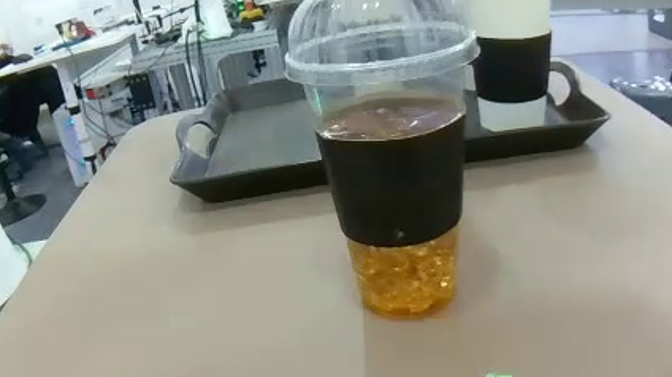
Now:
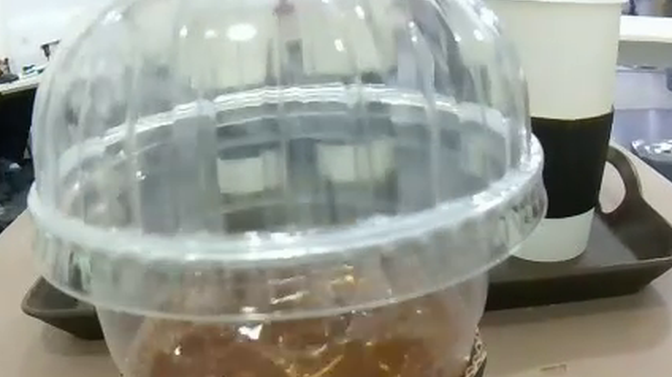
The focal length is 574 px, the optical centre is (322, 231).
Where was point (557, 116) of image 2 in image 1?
[506, 37]
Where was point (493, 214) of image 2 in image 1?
[464, 46]
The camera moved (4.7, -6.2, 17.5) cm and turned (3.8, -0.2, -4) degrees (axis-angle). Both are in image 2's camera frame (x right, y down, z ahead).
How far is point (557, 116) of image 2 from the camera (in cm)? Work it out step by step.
Match in image 1: (506, 37)
Lens distortion: too large to triangulate
Estimated depth ≈ 28.1 cm
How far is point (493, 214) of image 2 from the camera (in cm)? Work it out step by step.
Match in image 1: (464, 46)
Lens distortion: too large to triangulate
Estimated depth ≈ 8.1 cm
